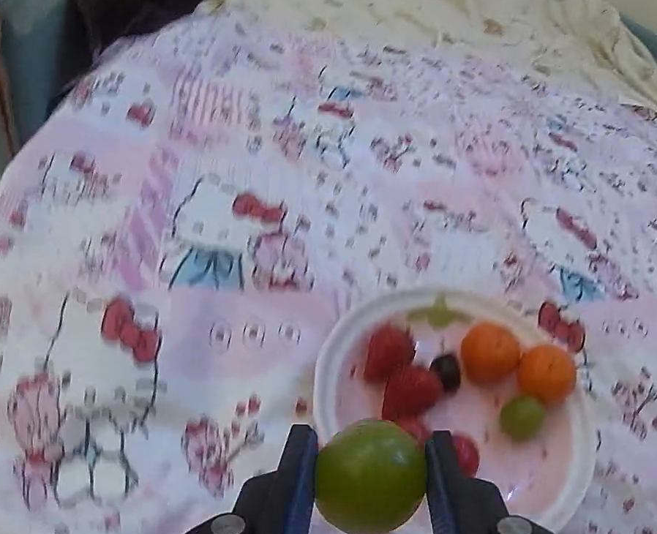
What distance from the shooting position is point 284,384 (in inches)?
10.55

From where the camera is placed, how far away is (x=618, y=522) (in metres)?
0.226

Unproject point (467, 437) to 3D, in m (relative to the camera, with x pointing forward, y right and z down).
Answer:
(0.251, 0.084, 0.103)

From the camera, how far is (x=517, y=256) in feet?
1.221

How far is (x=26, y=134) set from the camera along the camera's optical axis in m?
0.383

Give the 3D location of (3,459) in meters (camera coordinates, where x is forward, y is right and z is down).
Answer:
(0.197, -0.197, 0.103)

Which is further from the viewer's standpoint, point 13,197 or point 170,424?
point 13,197

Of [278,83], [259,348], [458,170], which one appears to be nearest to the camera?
[259,348]

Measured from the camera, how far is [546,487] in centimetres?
24.4

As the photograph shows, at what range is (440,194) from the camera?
0.445 m

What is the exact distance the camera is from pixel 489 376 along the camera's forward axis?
0.292m

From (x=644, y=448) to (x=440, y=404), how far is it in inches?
7.10

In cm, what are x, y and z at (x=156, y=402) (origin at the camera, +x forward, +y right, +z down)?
(24.2, -10.2, 7.6)

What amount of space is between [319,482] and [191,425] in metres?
0.166

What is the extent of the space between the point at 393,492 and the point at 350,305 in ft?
0.707

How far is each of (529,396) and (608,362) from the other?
108 millimetres

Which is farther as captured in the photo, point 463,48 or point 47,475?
point 463,48

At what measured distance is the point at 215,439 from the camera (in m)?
0.247

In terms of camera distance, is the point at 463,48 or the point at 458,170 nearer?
the point at 458,170

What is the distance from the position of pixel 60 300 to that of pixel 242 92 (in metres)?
0.339

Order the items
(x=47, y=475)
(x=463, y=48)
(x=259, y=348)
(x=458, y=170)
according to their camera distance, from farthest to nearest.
1. (x=463, y=48)
2. (x=458, y=170)
3. (x=259, y=348)
4. (x=47, y=475)

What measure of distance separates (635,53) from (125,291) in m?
1.427

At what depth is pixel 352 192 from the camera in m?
0.415
